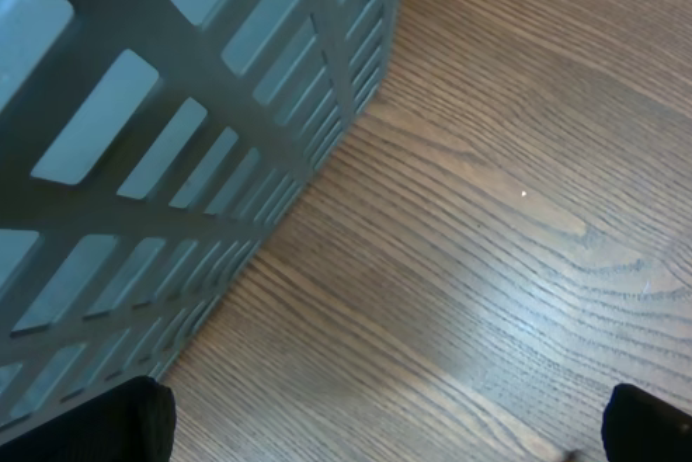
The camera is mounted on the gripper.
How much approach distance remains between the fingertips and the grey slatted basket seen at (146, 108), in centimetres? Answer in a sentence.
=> To be level with the grey slatted basket seen at (146, 108), the gripper must still advance 3.5 centimetres.
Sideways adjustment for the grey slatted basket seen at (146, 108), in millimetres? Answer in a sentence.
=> Relative to the jaws, the side-to-side position of the grey slatted basket seen at (146, 108) is 53 millimetres left.
